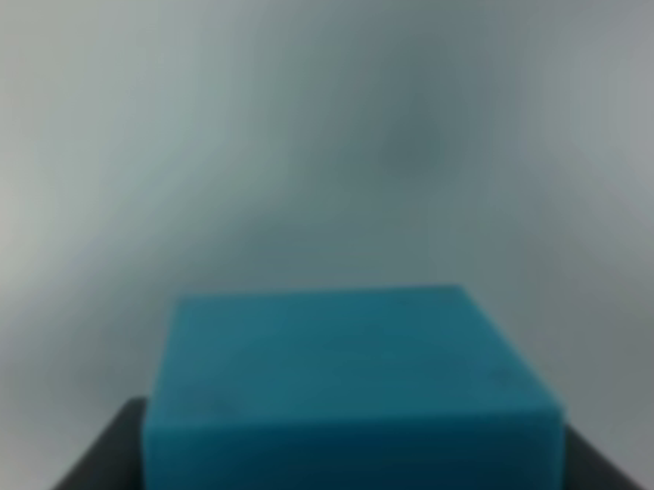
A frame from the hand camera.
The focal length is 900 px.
Input: Any blue cube in view? True or false?
Output: true
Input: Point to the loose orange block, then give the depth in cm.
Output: no loose orange block in view
